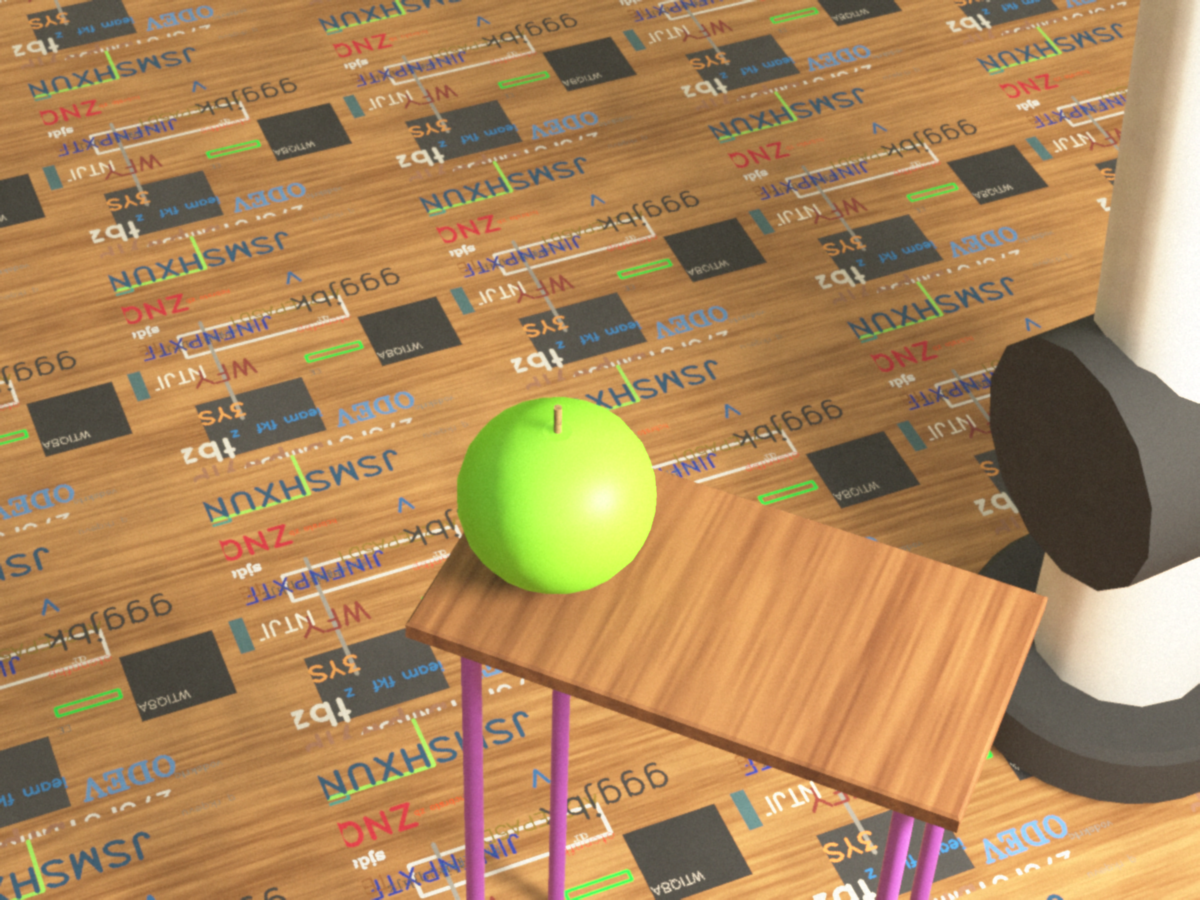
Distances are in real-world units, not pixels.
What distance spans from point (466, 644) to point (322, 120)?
0.651 metres

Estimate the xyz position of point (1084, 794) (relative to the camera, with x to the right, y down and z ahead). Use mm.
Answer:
(206, 147, 1037)

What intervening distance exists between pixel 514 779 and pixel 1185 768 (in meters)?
0.283

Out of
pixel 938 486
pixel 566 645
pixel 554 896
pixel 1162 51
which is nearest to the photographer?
pixel 566 645

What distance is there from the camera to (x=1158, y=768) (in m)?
1.019

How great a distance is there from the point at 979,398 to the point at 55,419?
17.85 inches

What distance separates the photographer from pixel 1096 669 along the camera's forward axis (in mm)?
1025

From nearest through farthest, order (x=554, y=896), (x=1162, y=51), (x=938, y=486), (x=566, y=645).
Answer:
(x=566, y=645)
(x=1162, y=51)
(x=554, y=896)
(x=938, y=486)

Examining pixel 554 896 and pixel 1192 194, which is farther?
pixel 554 896

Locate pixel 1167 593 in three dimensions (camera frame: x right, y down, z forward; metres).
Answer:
(0.229, 0.058, 0.981)

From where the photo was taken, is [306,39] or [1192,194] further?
[306,39]

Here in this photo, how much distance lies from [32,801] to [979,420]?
19.18 inches

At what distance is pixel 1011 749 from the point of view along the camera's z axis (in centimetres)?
104.6

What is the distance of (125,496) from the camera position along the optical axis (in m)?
1.148

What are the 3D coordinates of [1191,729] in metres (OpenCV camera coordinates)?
(0.249, 0.118, 1.026)

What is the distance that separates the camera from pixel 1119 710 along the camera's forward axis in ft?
3.386

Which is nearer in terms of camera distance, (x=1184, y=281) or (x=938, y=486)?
(x=1184, y=281)

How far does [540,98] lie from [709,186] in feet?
0.386

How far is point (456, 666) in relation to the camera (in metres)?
1.083

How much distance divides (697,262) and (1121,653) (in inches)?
14.13

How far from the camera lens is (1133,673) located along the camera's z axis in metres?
1.020

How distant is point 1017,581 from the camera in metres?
1.080

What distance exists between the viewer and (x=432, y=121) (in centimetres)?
134.7
